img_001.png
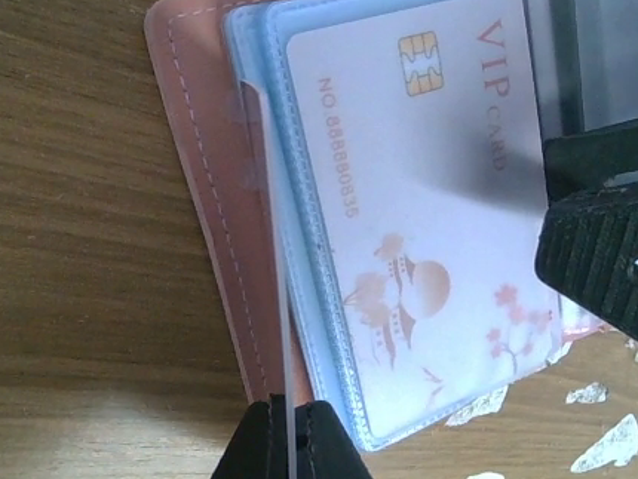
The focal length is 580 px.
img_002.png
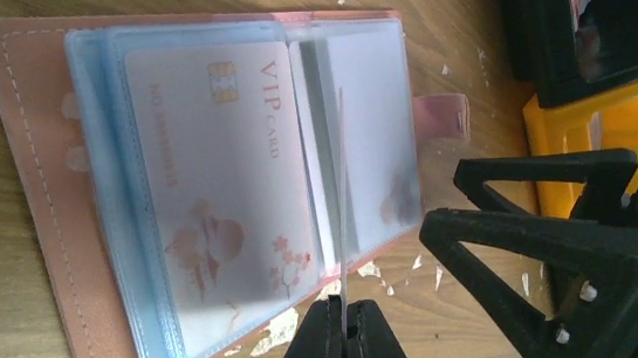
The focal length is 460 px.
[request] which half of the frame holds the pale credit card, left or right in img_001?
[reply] Right
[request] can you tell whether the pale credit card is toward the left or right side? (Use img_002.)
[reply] Left
